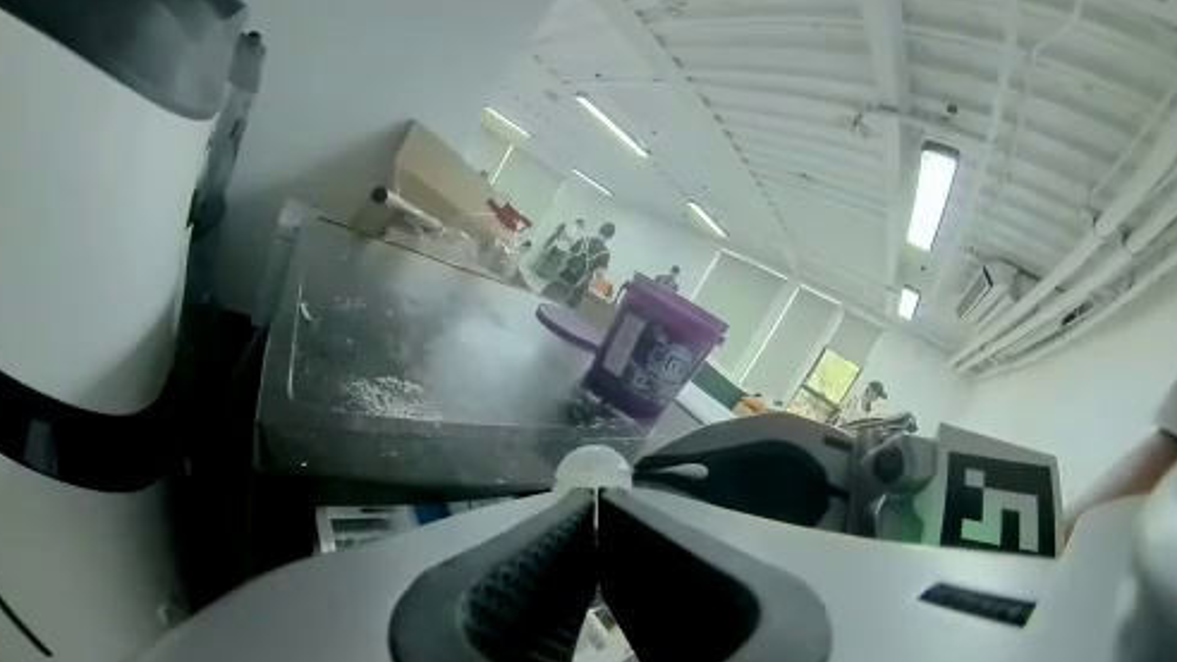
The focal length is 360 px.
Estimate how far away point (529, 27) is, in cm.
132.0
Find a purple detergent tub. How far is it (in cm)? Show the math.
Position in the image: (656, 342)
Edges: (609, 328), (691, 377)
Span in the image = √((691 - 609)² + (377 - 328)²) = 96 px
Physical span ≈ 13.3 cm
Depth = focal length · physical span / span in the image = 360 · 13.3 / 96 = 49.9 cm
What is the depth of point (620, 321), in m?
0.507
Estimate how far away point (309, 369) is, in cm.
21.2
